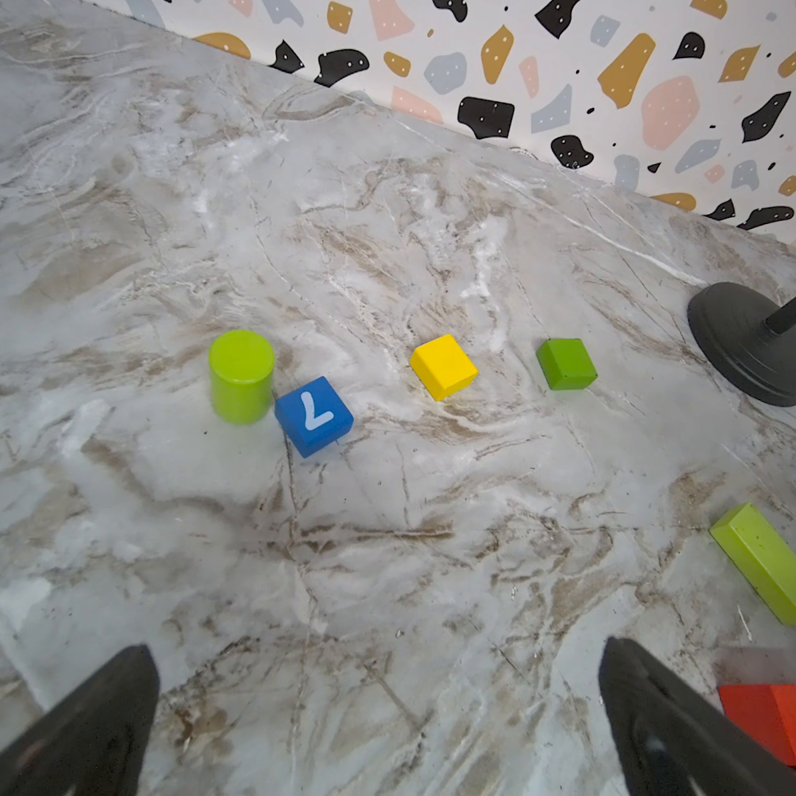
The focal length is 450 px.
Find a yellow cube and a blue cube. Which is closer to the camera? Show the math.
Yellow cube: at (445, 369), depth: about 27.0 cm
Blue cube: at (312, 414), depth: about 23.1 cm
Compare the depths: 23.1 < 27.0
Answer: blue cube
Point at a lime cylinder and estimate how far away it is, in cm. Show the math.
Location: (241, 355)
Endpoints: (242, 330), (242, 424)
Apparent span = 424 - 330 = 94 px
Real span: about 4.4 cm
Distance = focal length * real span / apparent span = 450 * 4.4 / 94 = 21.1 cm
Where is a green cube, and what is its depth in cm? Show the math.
Location: (570, 372)
Endpoints: (555, 339), (577, 389)
Apparent span = sqrt((577 - 555)^2 + (389 - 339)^2) = 55 px
Real span: about 3.5 cm
Distance = focal length * real span / apparent span = 450 * 3.5 / 55 = 28.6 cm
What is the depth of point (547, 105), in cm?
44.8
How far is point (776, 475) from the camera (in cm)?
32.3
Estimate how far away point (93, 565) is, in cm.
19.0
